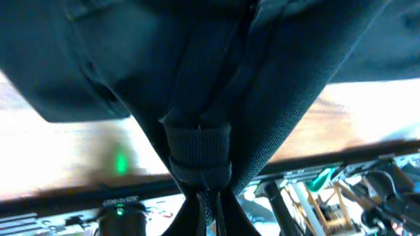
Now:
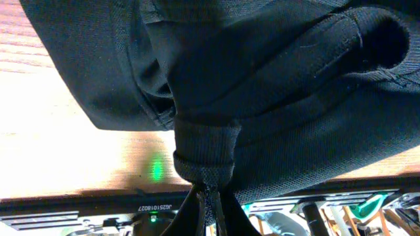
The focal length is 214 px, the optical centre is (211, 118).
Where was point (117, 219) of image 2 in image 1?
[80, 216]
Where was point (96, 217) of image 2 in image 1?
[57, 217]
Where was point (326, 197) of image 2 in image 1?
[284, 176]
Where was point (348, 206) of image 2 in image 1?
[304, 182]
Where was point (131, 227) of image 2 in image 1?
[97, 223]
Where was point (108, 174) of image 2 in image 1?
[67, 169]
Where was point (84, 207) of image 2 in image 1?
[43, 208]
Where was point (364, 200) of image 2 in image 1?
[317, 176]
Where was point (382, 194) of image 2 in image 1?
[330, 168]
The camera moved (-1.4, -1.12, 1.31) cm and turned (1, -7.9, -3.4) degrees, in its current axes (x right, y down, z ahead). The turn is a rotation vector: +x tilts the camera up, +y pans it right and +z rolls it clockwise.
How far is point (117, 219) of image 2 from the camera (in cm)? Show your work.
Match in image 1: (80, 216)
Lens distortion: small
With the camera's turn undone = (80, 216) rotated by (-1, 7.9, 3.4) degrees = (112, 207)
Parallax in y = 207 - 219 = -12 px
Pixels from centre = 207 - 118 = 89 px
Depth = (focal length * move down - pixels from centre * move ahead) / parallax = (214 * (-1.12) - 89 * 1.31) / (-12) = (-239.68 - 116.59) / (-12) = -356.27 / (-12) = 29.7 cm
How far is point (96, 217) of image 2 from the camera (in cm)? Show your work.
Match in image 1: (57, 217)
Lens distortion: small
With the camera's turn undone = (57, 217) rotated by (-1, 7.9, 3.4) degrees = (92, 205)
Parallax in y = 205 - 217 = -12 px
Pixels from centre = 205 - 118 = 87 px
Depth = (focal length * move down - pixels from centre * move ahead) / parallax = (214 * (-1.12) - 87 * 1.31) / (-12) = (-239.68 - 113.97) / (-12) = -353.65 / (-12) = 29.5 cm
